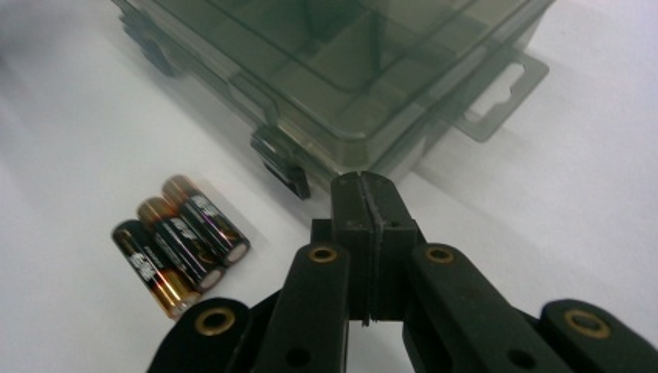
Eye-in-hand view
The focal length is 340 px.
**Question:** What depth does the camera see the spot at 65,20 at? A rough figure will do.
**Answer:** Roughly 25cm.

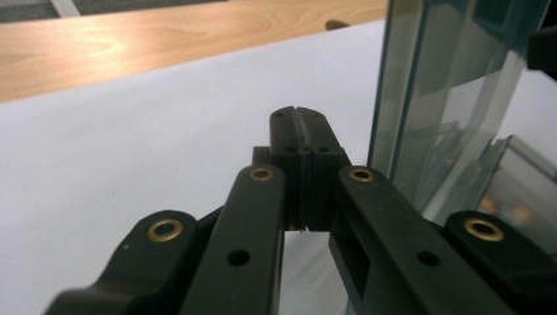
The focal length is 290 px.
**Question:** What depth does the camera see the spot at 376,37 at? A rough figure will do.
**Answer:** Roughly 33cm.

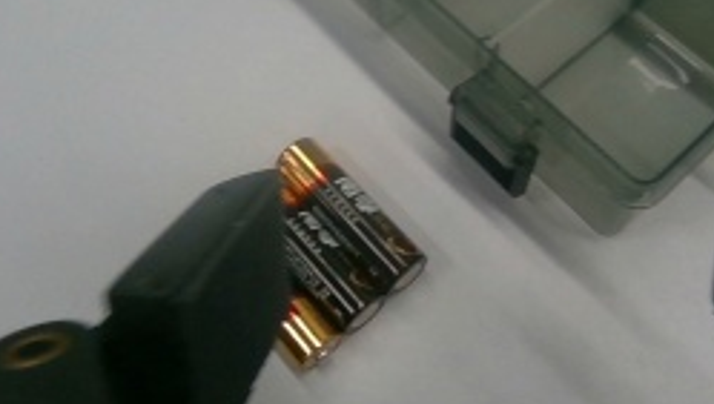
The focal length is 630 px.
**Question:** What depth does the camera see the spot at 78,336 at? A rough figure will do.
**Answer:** Roughly 7cm.

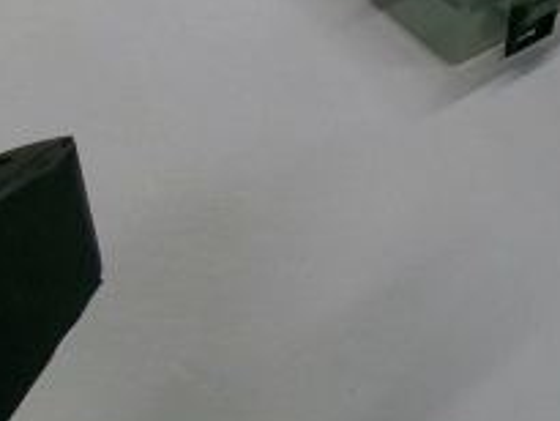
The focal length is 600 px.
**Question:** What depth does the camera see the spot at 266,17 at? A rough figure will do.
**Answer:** Roughly 28cm.

